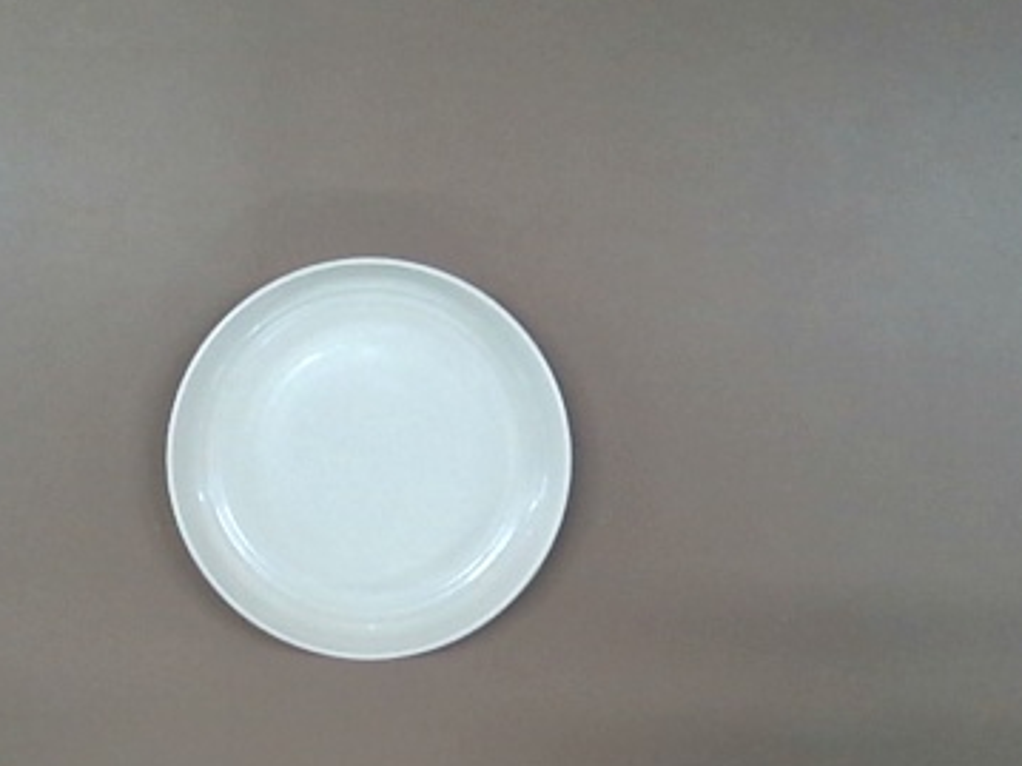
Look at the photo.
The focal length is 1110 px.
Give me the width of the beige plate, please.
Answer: 20.1 centimeters
